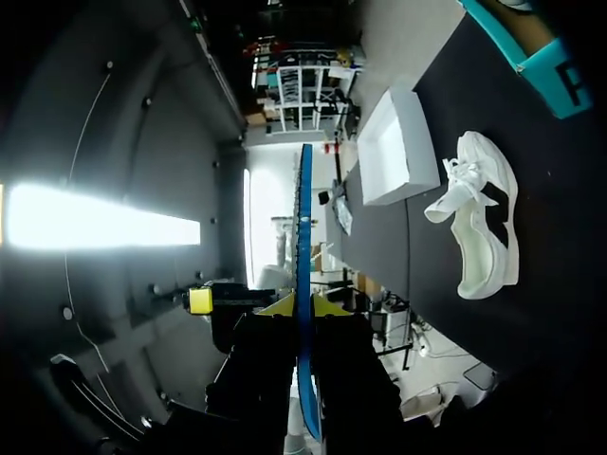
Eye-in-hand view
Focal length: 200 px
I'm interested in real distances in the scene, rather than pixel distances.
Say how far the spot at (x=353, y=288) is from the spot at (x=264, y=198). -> 3.02 metres
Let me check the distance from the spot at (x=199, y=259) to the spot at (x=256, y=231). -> 1.61 metres
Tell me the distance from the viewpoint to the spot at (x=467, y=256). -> 0.26 metres
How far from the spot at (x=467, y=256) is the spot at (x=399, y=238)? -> 0.43 metres
